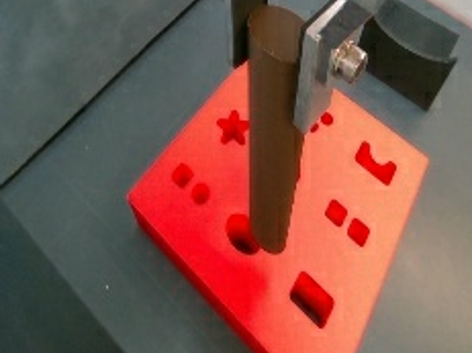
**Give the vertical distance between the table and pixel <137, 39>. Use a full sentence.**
Pixel <137, 39> is 16 mm above the table.

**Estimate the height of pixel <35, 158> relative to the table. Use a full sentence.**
Relative to the table, the height of pixel <35, 158> is 0 mm.

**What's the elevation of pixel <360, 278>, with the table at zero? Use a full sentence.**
Pixel <360, 278> is 48 mm above the table.

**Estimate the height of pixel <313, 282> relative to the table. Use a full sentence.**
Pixel <313, 282> is 43 mm above the table.

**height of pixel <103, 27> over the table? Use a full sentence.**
Pixel <103, 27> is 43 mm above the table.

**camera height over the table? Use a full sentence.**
The lens's height over the table is 331 mm.

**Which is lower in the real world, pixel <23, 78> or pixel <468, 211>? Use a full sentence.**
The one that's lower is pixel <468, 211>.

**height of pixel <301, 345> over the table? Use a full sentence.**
Measured up from the table, pixel <301, 345> is at 48 mm.

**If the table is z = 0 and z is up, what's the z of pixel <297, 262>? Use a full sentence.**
Measured up from the table, pixel <297, 262> is at 48 mm.

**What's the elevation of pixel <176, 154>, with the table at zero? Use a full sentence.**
Pixel <176, 154> is 49 mm above the table.

